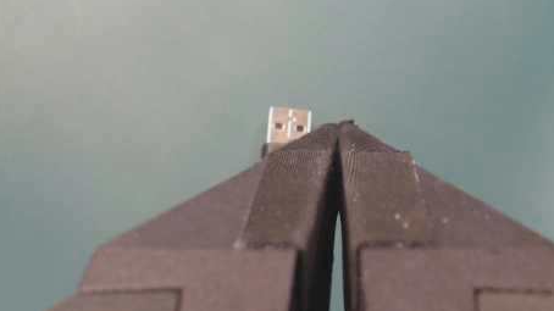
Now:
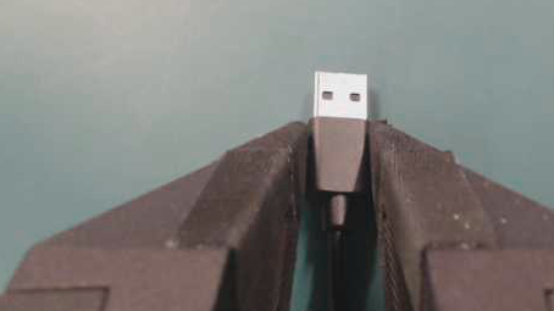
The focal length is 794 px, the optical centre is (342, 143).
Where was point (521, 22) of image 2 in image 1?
[521, 188]
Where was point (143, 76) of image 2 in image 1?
[210, 158]
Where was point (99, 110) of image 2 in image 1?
[168, 178]
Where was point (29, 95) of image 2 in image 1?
[111, 152]
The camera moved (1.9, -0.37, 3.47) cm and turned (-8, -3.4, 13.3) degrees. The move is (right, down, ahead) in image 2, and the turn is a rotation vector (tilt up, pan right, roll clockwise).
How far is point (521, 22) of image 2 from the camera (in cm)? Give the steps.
Match in image 1: (521, 188)
Lens distortion: small
Without the rotation = (521, 188) rotated by (8, 3.4, -13.3) degrees = (565, 29)
Parallax in x = 565 - 521 = 44 px
Pixels from centre = 565 - 342 = 223 px
Depth = (focal length · move right - pixels from centre · move ahead) / parallax = (794 · 1.9 - 223 · 3.47) / 44 = (1508.6 - 773.81) / 44 = 734.79 / 44 = 16.7 cm
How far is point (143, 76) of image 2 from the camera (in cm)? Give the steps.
Match in image 1: (210, 158)
Lens distortion: small
Without the rotation = (210, 158) rotated by (8, 3.4, -13.3) degrees = (251, 73)
Parallax in x = 251 - 143 = 108 px
Pixels from centre = 251 - 342 = -91 px
Depth = (focal length · move right - pixels from centre · move ahead) / parallax = (794 · 1.9 - (-91) · 3.47) / 108 = (1508.6 - (-315.77)) / 108 = 1824.37 / 108 = 16.9 cm
